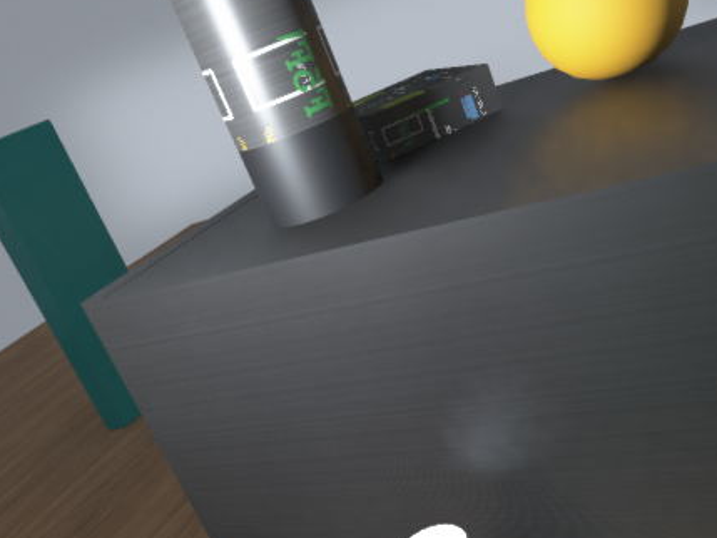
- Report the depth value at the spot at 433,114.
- 0.474 m
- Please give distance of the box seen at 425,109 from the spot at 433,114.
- 0.006 m
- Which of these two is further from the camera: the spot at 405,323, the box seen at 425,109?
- the box seen at 425,109
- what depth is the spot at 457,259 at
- 0.321 m
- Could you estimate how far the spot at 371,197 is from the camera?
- 0.405 m
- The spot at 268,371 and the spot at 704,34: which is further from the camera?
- the spot at 704,34
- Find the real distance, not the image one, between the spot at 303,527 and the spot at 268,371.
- 0.091 m
